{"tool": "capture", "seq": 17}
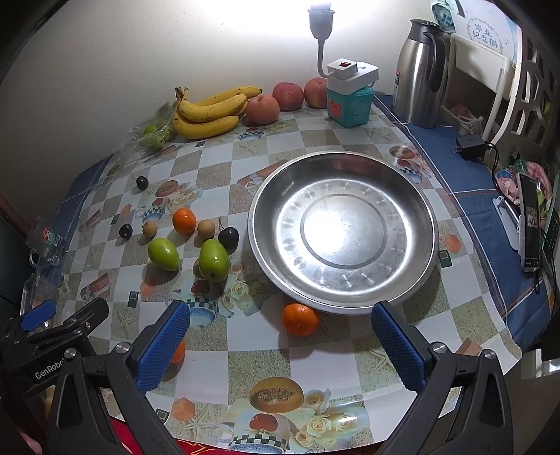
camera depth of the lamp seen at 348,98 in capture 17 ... 31.8 cm
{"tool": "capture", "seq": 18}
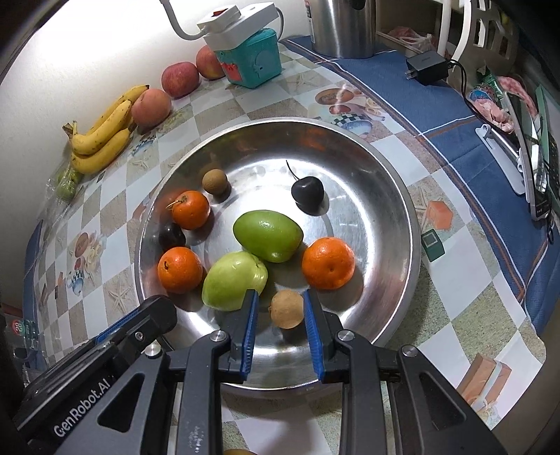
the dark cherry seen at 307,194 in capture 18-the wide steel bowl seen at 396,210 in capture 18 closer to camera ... the wide steel bowl
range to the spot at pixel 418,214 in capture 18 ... 16.0 cm
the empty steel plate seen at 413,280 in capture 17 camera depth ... 19.3 cm
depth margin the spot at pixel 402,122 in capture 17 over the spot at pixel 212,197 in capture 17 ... 5.9 cm
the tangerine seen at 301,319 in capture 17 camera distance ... 18.7 cm
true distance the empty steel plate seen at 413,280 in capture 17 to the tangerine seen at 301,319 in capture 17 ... 12.6 cm
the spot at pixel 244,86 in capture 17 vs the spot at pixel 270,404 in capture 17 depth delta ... 23.6 cm
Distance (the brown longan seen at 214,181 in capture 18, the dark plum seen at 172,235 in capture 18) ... 6.4 cm
